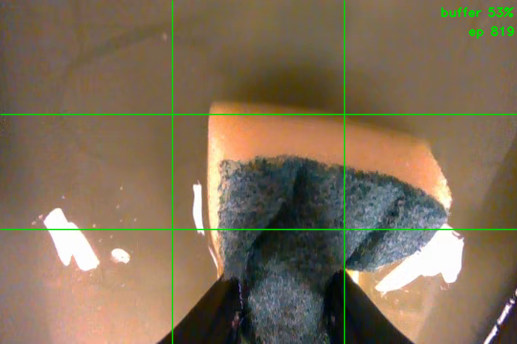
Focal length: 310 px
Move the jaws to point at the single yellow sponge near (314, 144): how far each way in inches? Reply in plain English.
Pointing the fingers straight at the single yellow sponge near (314, 144) calls for a shift of 0.3 inches to the right and 1.9 inches up.
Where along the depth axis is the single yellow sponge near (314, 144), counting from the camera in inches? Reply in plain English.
The single yellow sponge near (314, 144) appears at a camera distance of 2.7 inches.
